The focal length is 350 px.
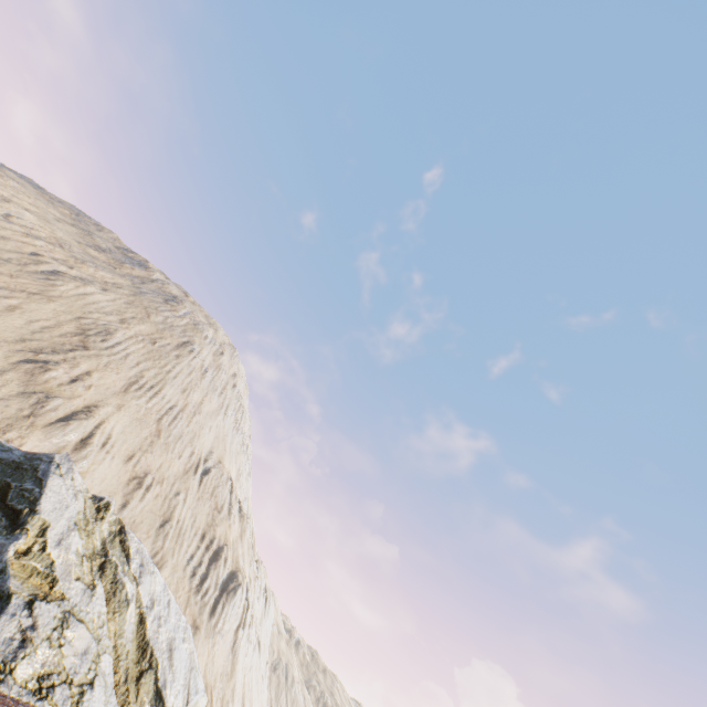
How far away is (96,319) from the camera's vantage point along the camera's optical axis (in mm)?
42562

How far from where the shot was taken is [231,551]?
1751 inches

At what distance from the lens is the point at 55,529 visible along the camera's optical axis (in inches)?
484

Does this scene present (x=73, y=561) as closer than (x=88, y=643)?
No

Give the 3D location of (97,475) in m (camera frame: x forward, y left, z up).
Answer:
(31.11, 22.51, -10.74)

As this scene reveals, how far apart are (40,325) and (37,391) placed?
30.0ft

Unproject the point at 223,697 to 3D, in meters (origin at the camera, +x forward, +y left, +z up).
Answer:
(31.03, 11.39, -30.21)

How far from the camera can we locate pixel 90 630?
37.7 feet

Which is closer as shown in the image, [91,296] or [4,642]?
[4,642]

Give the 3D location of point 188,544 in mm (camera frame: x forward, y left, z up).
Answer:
(38000, 17753, -20484)

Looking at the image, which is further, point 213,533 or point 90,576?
point 213,533

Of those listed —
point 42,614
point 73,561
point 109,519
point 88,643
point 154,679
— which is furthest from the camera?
point 109,519

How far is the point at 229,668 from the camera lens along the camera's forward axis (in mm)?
33719

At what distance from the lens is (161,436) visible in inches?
1709

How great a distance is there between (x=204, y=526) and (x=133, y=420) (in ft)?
50.4

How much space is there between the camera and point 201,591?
3509 cm

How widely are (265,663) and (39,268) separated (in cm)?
7327

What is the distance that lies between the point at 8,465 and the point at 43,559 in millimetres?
4527

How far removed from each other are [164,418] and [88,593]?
36.3 m

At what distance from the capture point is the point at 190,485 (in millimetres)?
44312

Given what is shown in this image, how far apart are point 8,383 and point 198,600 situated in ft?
84.1

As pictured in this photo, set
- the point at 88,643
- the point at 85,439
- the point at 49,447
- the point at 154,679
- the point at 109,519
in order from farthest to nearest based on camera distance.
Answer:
the point at 85,439 → the point at 49,447 → the point at 109,519 → the point at 154,679 → the point at 88,643

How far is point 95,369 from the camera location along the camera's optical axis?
37562mm
